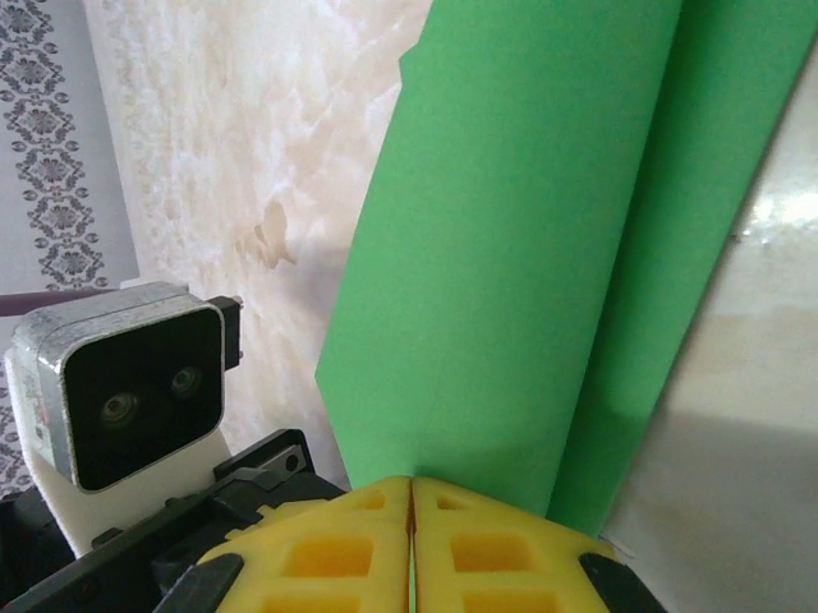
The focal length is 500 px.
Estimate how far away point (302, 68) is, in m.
0.158
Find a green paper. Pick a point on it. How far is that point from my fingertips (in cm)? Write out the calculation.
Where the fingertips would meet: pixel (412, 501), depth ≈ 9.3 cm
Green paper: pixel (478, 273), depth ≈ 7.9 cm
Ahead = object depth - fingertip depth = 7.9 - 9.3 = -1.4 cm
Right of the fingertips ≈ 1.0 cm
Down from the fingertips ≈ -4.1 cm
Total distance = √(ahead² + right² + down²) = √((-1.4)² + 1.0² + (-4.1)²) = 4.4 cm
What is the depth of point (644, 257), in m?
0.075
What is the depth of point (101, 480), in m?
0.121
